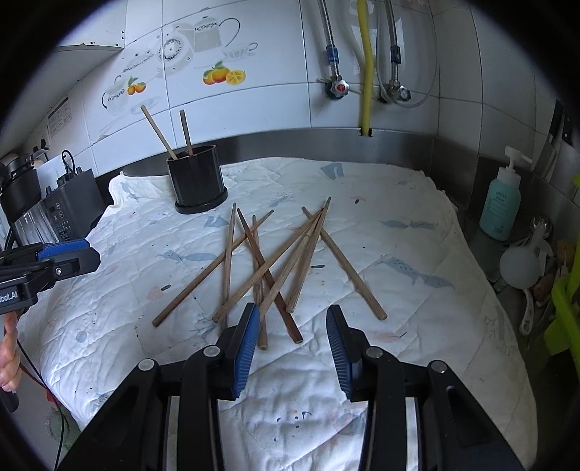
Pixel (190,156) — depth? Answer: I'd say 13.2 in.
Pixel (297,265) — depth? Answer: I'd say 9.8 in.
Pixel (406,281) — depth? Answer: I'd say 8.3 in.
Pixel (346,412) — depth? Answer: I'd say 4.6 in.
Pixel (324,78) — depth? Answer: I'd say 14.6 in.
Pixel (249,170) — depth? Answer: I'd say 18.4 in.
